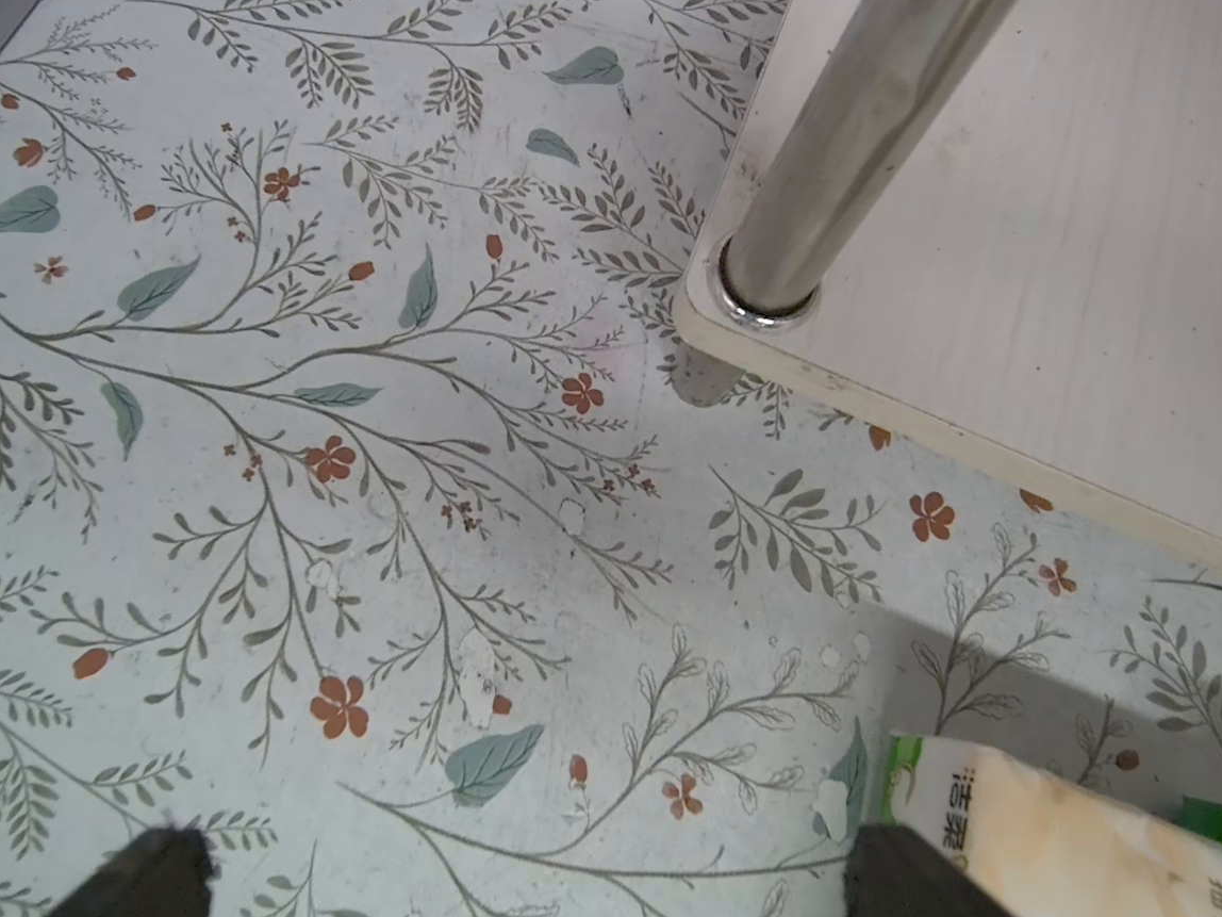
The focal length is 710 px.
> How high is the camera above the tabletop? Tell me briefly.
The camera is at 23.4 centimeters.
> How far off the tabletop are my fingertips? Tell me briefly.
The tips are 12.8 centimeters up.
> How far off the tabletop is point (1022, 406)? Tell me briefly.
It's 6.5 centimeters up.
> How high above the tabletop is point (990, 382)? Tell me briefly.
Its height is 6.5 centimeters.
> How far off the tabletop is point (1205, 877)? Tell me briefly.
It's 5.5 centimeters up.
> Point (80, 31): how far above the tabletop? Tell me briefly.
Its height is 0.0 centimeters.
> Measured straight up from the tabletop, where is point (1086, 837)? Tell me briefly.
Its height is 5.5 centimeters.
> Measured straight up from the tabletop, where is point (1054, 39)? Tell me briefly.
It's 6.5 centimeters up.
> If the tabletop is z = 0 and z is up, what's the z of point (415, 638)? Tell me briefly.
Its height is 0.0 centimeters.
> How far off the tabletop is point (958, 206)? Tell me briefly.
Its height is 6.4 centimeters.
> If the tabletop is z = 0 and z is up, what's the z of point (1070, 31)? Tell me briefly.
Its height is 6.4 centimeters.
